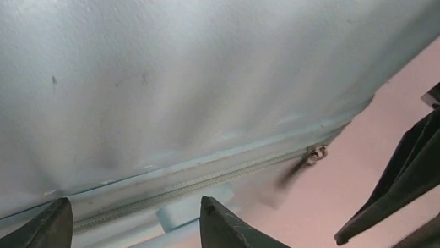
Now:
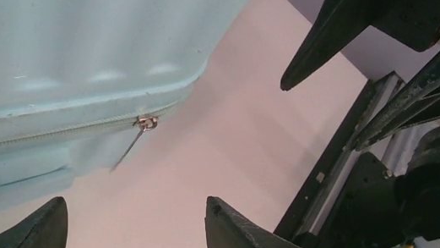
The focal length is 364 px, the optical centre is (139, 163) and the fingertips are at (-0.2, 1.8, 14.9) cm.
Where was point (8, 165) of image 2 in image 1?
[179, 205]
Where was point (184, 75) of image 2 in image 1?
[356, 105]
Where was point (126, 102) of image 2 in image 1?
[301, 137]
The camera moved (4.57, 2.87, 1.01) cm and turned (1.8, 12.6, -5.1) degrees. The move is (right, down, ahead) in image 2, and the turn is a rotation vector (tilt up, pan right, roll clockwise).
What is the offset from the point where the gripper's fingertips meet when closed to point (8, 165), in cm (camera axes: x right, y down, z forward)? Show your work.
Same point in image 1: (179, 205)
Lens distortion: small
With the camera's turn undone = (179, 205) rotated by (-1.8, -12.6, 5.1) degrees = (94, 217)
Shift in x = 94 - 8 = 86 px
Pixels from centre = 94 - 139 = -45 px
Depth = (focal length * move right - pixels from centre * move ahead) / shift = (364 * 4.57 - (-45) * 1.01) / 86 = (1663.48 - (-45.45)) / 86 = 1708.93 / 86 = 19.9 cm
Right of the camera = (x - centre x) * depth / focal length = (8 - 139) * 19.9 / 364 = -7.2 cm
Down from the camera = (y - centre y) * depth / focal length = (165 - 163) * 19.9 / 364 = 0.1 cm
From the fingertips = (right, down, depth) - fingertips = (-7.2, 0.1, 19.9) - (-0.2, 1.8, 14.9) = (-7.0, -1.7, 5.0) cm
Would the fingertips close on that exact spot? no
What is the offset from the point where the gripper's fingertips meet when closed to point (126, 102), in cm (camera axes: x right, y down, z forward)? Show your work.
Same point in image 1: (301, 137)
Lens distortion: small
With the camera's turn undone = (301, 137) rotated by (-1.8, -12.6, 5.1) degrees = (213, 160)
Shift in x = 213 - 126 = 87 px
Pixels from centre = 213 - 139 = 74 px
Depth = (focal length * move right - pixels from centre * move ahead) / shift = (364 * 4.57 - 74 * 1.01) / 87 = (1663.48 - 74.74) / 87 = 1588.74 / 87 = 18.3 cm
Right of the camera = (x - centre x) * depth / focal length = (126 - 139) * 18.3 / 364 = -0.7 cm
Down from the camera = (y - centre y) * depth / focal length = (102 - 163) * 18.3 / 364 = -3.1 cm
From the fingertips = (right, down, depth) - fingertips = (-0.7, -3.1, 18.3) - (-0.2, 1.8, 14.9) = (-0.5, -4.9, 3.4) cm
Would the fingertips close on that exact spot? no
